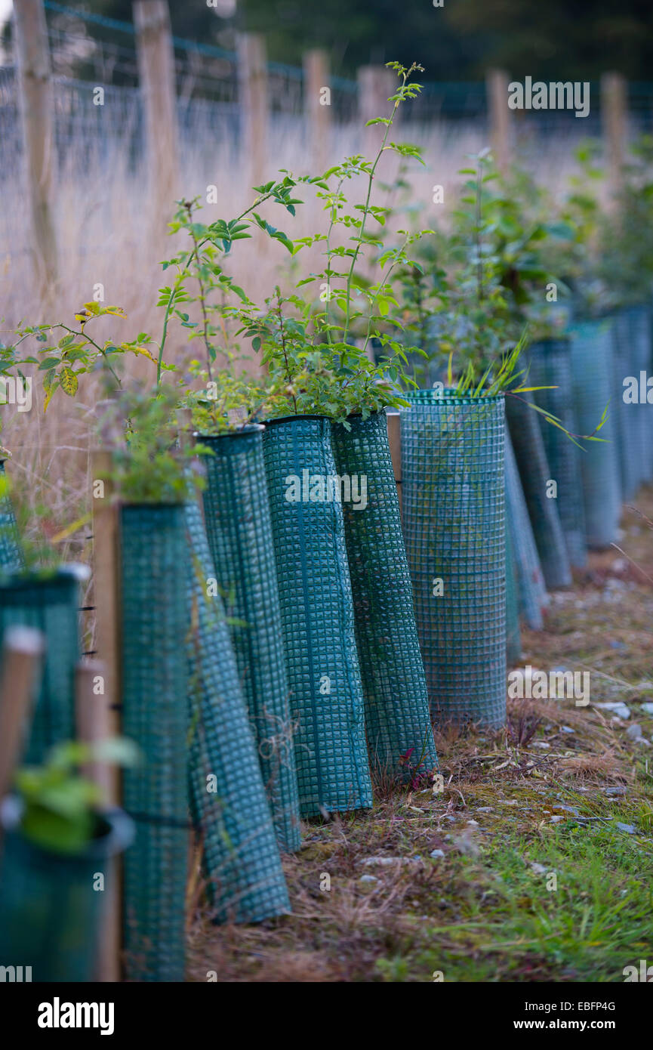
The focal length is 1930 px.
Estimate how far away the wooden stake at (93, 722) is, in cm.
328.3
